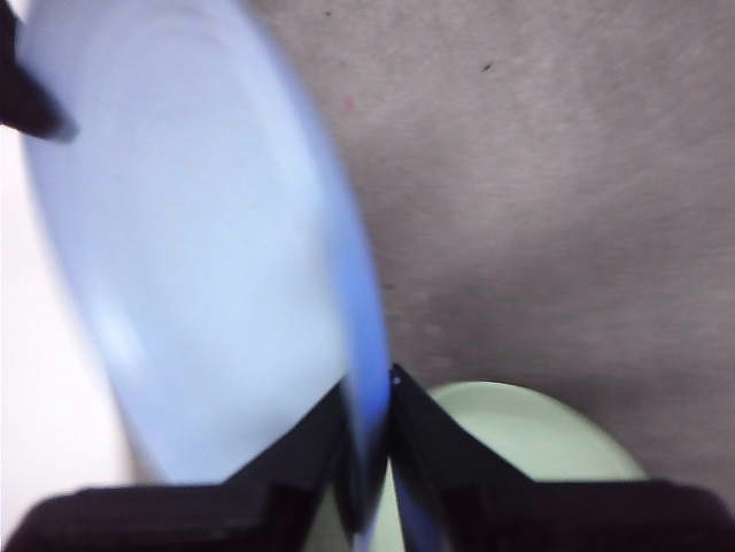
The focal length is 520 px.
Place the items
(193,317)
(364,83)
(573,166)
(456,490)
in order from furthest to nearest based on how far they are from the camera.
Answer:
(364,83), (573,166), (193,317), (456,490)

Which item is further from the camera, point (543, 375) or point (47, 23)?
point (543, 375)

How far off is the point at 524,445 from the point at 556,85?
209 millimetres

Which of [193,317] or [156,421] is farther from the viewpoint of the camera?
[156,421]

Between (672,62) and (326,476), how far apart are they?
0.272 m

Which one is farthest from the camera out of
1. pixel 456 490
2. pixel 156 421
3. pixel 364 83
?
pixel 364 83

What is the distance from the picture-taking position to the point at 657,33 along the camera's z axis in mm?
266

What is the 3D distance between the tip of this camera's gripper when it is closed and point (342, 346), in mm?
34

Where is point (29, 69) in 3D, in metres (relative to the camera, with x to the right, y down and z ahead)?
(-0.139, -0.083, 0.208)

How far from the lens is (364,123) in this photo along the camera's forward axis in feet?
1.355

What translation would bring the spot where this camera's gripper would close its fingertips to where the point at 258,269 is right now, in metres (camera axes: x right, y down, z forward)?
(-0.041, -0.029, 0.048)

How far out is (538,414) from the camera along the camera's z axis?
0.290 m

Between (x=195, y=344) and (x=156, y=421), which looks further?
(x=156, y=421)

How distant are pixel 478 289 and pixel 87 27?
246 millimetres

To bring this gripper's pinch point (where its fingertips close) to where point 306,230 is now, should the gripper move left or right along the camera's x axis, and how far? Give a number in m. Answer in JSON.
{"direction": "left", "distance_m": 0.021}

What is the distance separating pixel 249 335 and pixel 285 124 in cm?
8.6

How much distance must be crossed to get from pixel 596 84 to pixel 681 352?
14.8 cm

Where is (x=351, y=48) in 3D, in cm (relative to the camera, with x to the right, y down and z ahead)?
(-2.0, -18.6, 42.6)

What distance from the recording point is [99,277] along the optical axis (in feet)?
0.822

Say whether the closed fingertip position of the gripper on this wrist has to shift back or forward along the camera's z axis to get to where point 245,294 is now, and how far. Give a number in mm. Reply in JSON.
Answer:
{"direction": "forward", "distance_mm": 60}

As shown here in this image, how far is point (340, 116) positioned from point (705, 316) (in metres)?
0.303

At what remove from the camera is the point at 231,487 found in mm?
58

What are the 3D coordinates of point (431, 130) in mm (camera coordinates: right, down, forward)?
(38, -102, 365)

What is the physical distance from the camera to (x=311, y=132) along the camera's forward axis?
0.142 meters

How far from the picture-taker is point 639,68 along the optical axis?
0.272 meters

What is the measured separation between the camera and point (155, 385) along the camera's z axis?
0.810ft

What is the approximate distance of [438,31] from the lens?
1.188 feet
